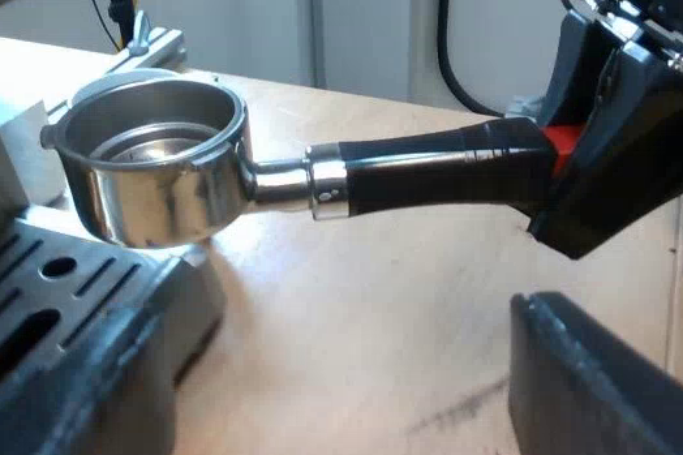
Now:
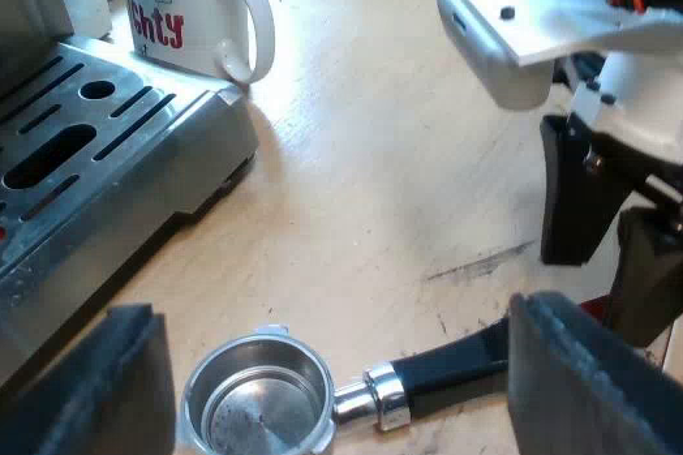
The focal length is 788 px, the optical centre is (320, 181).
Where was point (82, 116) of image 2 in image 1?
[45, 299]
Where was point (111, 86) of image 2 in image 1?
[73, 262]
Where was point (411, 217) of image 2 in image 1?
[388, 361]
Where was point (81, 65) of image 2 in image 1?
[40, 242]
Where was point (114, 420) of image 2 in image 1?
on the gripper
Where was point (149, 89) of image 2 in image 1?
[112, 261]
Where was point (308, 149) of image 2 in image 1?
[277, 296]
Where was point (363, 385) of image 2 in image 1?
out of view
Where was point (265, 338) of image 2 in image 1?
out of view
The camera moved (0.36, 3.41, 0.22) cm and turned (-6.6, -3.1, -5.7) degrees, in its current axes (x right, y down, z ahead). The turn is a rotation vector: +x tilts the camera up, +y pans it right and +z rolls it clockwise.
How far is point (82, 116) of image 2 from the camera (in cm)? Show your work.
In image 1: (45, 299)
Lens distortion: small
Corrected for the turn = (45, 299) rotated by (6.6, 3.1, 5.7) degrees = (88, 181)
Shift in y = 181 - 116 = 65 px
Pixels from centre = 181 - 181 = 0 px
Depth = (focal length × move down - pixels from centre × move ahead) / shift = (788 × 3.41 - 0 × 0.22) / 65 = (2687.08 - 0) / 65 = 2687.08 / 65 = 41.3 cm
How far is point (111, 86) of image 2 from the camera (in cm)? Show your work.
In image 1: (73, 262)
Lens distortion: small
Corrected for the turn = (73, 262) rotated by (6.6, 3.1, 5.7) degrees = (118, 148)
Shift in y = 148 - 86 = 62 px
Pixels from centre = 148 - 181 = -33 px
Depth = (focal length × move down - pixels from centre × move ahead) / shift = (788 × 3.41 - (-33) × 0.22) / 62 = (2687.08 - (-7.26)) / 62 = 2694.34 / 62 = 43.5 cm
